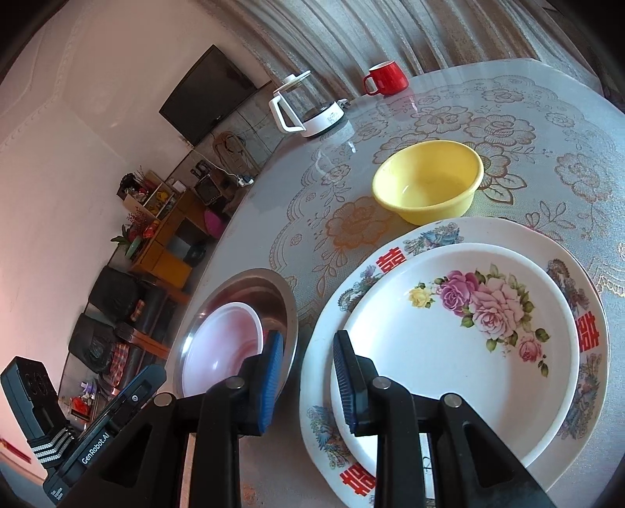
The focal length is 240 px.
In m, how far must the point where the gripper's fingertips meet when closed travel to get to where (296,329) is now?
0.037

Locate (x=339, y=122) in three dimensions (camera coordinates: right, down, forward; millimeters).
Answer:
(83, -393, 534)

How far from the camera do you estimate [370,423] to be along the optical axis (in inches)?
2.57

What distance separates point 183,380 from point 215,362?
0.042m

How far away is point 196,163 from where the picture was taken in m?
2.254

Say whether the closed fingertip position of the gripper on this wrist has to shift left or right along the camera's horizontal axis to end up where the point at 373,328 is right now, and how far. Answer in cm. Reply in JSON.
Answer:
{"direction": "right", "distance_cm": 4.4}

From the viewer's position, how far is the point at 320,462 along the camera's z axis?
107 millimetres

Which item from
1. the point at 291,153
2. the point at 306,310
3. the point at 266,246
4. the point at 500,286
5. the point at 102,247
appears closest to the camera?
the point at 500,286

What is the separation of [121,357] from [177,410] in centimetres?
257.0

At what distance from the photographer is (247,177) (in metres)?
2.123

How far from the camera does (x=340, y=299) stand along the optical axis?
0.571 ft

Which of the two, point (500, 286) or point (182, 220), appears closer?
point (500, 286)

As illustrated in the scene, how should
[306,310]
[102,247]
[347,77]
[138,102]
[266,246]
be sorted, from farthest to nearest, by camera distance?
[102,247] > [138,102] > [347,77] > [266,246] > [306,310]

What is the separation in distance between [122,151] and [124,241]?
51.48 inches

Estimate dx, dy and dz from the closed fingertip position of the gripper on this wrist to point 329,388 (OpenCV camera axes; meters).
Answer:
(0.013, 0.037, 0.011)

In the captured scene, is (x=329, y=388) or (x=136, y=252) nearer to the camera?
(x=329, y=388)

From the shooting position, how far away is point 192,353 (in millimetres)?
227

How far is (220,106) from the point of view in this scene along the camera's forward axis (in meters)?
1.654

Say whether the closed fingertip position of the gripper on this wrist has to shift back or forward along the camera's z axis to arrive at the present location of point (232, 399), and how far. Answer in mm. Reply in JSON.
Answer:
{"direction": "back", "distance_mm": 58}

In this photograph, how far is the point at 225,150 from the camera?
80.19 inches

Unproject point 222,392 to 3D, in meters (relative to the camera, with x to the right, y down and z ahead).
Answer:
(-0.030, 0.042, 0.073)

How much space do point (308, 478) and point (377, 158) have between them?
406mm

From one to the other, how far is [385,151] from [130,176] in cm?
321.2

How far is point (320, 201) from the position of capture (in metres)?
0.349

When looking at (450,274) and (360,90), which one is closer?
(450,274)

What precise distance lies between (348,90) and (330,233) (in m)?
1.680

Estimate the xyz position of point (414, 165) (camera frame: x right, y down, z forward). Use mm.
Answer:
(120, -120, 231)
